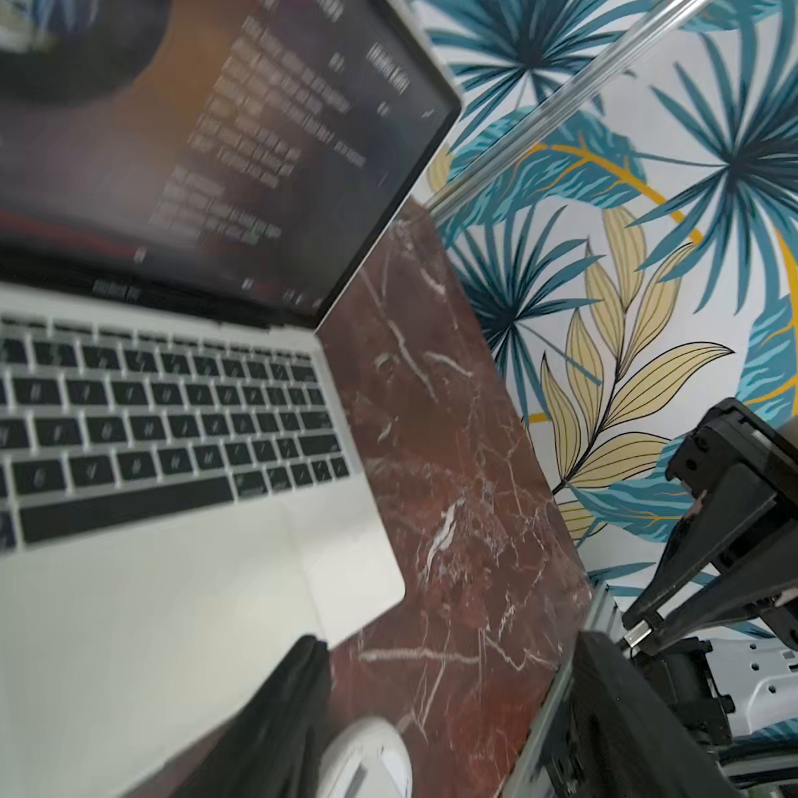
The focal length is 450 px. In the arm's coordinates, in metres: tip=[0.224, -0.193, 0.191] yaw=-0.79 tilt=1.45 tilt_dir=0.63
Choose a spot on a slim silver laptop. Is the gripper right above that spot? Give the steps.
Slim silver laptop: pixel (112, 189)
Going straight down, the gripper lands at: (71, 791)
Gap right in the image ≈ -0.130 m (measured in the arm's xy plane; from this camera angle, the point appears right of the landing spot)
Gap up in the image ≈ 0.179 m
Image right, in the arm's axes = (cos(yaw), sin(yaw)) = (cos(-0.79), sin(-0.79)) = (0.704, -0.710)
Image up, in the arm's axes = (-sin(yaw), cos(yaw)) = (0.710, 0.704)
Move = gap right · image right + gap up · image up = -0.130 · (0.704, -0.710) + 0.179 · (0.710, 0.704) = (0.036, 0.218) m
New position = tip + move = (0.224, -0.193) + (0.036, 0.218) = (0.260, 0.025) m
Distance to move = √(0.036² + 0.218²) = 0.221 m
Lined up (within 0.02 m)? 0.221 ≥ 0.02, so no
